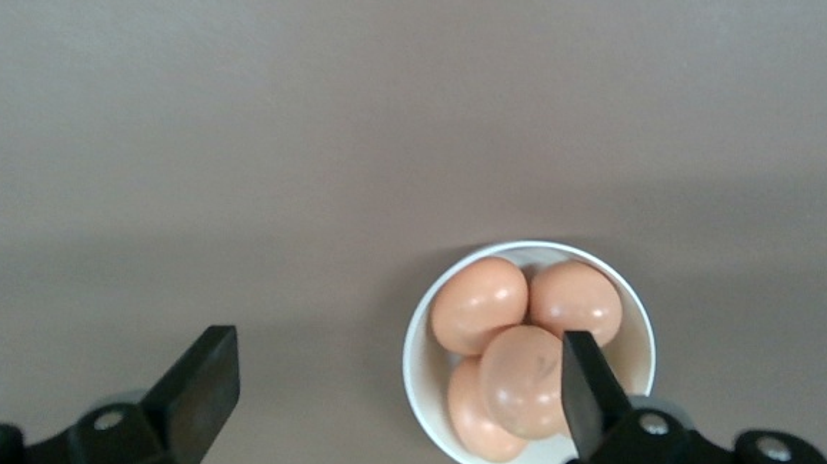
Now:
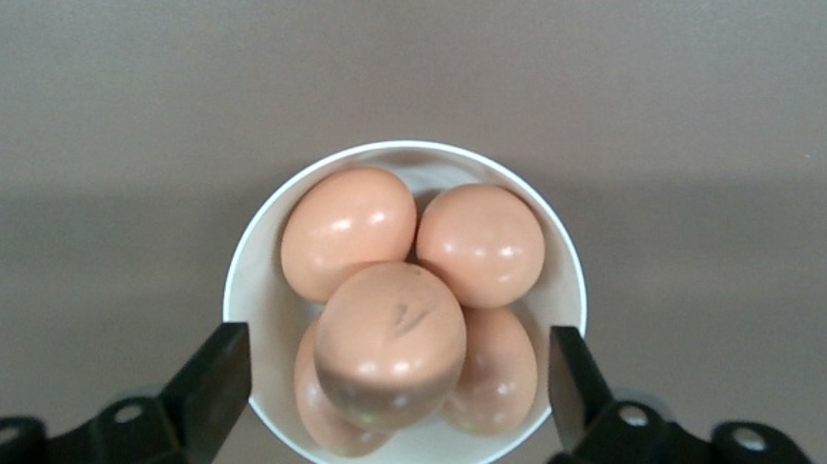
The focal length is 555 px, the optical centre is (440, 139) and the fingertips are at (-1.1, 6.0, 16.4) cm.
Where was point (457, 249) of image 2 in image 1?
[561, 312]
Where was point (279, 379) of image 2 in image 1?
[439, 408]
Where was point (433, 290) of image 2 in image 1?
[554, 344]
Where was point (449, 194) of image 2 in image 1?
[549, 271]
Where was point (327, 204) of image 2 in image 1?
[465, 287]
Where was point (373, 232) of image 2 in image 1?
[501, 304]
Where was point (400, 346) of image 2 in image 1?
[543, 385]
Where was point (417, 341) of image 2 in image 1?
[553, 381]
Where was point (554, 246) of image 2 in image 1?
[627, 304]
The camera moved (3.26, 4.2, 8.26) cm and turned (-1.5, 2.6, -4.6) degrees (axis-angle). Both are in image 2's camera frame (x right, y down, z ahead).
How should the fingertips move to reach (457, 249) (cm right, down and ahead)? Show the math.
Match in image 1: (561, 312)
Lens distortion: small
Corrected for the turn = (561, 312) rotated by (1.5, -2.6, 4.6) degrees = (521, 303)
Disparity in x = 521 − 457 = 64 px
Pixels from centre = 521 − 440 = 81 px
Depth = (focal length × move right − pixels from centre × move ahead) ÷ disparity = (555 × 3.26 − 81 × 8.26) ÷ 64 = (1809.3 − 669.06) ÷ 64 = 1140.24 ÷ 64 = 17.8 cm
Right of the camera = (x − centre x) × depth ÷ focal length = (457 − 440) × 17.8 ÷ 555 = 0.5 cm
Down from the camera = (y − centre y) × depth ÷ focal length = (249 − 139) × 17.8 ÷ 555 = 3.5 cm
From the fingertips = (right, down, depth) − fingertips = (0.5, 3.5, 17.8) − (-1.1, 6.0, 16.4) = (1.6, -2.5, 1.4) cm
Between the fingers? no
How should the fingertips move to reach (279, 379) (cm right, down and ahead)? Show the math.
Match in image 1: (439, 408)
Lens distortion: small
Corrected for the turn = (439, 408) rotated by (1.5, -2.6, 4.6) degrees = (393, 389)
Disparity in x = 393 − 279 = 114 px
Pixels from centre = 393 − 440 = -47 px
Depth = (focal length × move right − pixels from centre × move ahead) ÷ disparity = (555 × 3.26 − (-47) × 8.26) ÷ 114 = (1809.3 − (-388.22)) ÷ 114 = 2197.52 ÷ 114 = 19.3 cm
Right of the camera = (x − centre x) × depth ÷ focal length = (279 − 440) × 19.3 ÷ 555 = -5.6 cm
Down from the camera = (y − centre y) × depth ÷ focal length = (379 − 139) × 19.3 ÷ 555 = 8.3 cm
From the fingertips = (right, down, depth) − fingertips = (-5.6, 8.3, 19.3) − (-1.1, 6.0, 16.4) = (-4.5, 2.3, 2.9) cm
Between the fingers? no
